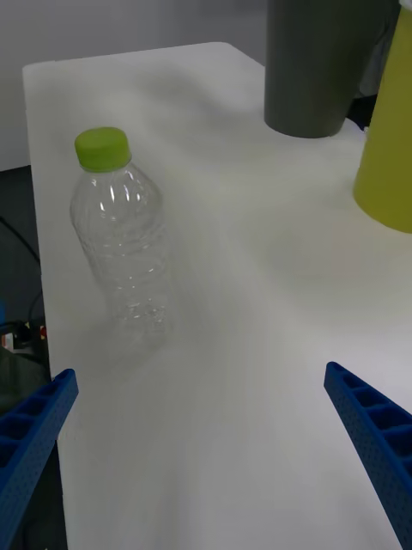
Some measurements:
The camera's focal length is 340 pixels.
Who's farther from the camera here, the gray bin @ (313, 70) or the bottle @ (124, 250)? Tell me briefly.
The gray bin is further.
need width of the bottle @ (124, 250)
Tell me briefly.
It's about 58 mm across.
